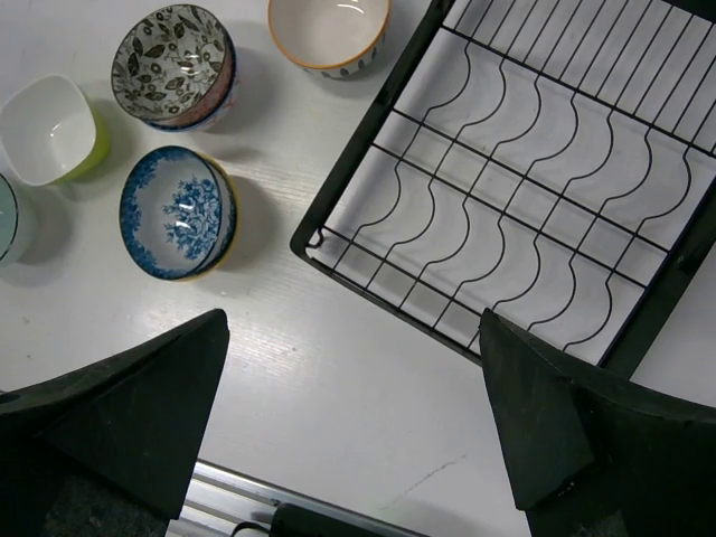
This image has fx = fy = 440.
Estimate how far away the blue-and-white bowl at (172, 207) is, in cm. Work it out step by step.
Physical size ≈ 11.8 cm
Edges: (158, 278), (188, 149)
Size in pixels = √((188 - 158)² + (278 - 149)²) = 132 px
Depth = focal length × physical size / size in pixels = 440 × 11.8 / 132 = 39.3 cm
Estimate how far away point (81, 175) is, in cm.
47.8
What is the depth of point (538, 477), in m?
0.097
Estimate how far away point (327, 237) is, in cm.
43.1
